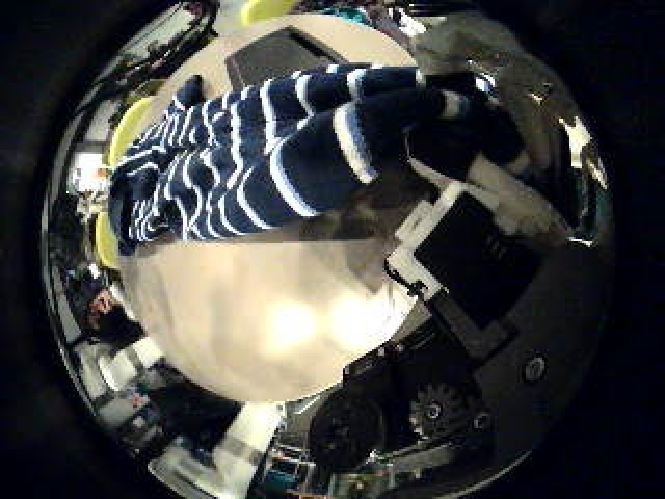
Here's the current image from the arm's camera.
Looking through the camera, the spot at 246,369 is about 6.7 inches away.
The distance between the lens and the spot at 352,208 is 5.0 inches.
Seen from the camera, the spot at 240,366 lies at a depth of 6.7 inches.
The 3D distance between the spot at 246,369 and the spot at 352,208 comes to 9.8 inches.
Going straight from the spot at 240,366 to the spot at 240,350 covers 1.5 inches.
